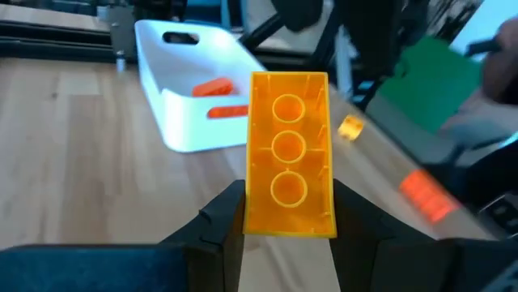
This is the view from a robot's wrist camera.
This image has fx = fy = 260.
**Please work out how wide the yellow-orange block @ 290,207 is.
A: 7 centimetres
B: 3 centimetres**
B

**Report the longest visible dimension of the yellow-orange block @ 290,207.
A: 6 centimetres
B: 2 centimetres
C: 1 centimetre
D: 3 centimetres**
A

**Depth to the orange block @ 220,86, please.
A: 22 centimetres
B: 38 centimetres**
B

